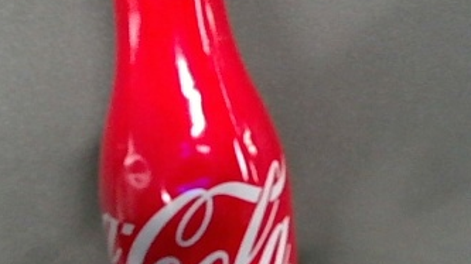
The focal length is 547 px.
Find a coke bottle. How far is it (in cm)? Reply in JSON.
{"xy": [197, 234], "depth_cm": 11.5}
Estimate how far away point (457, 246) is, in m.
0.189
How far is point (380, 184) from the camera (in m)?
0.181
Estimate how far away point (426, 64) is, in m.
0.174
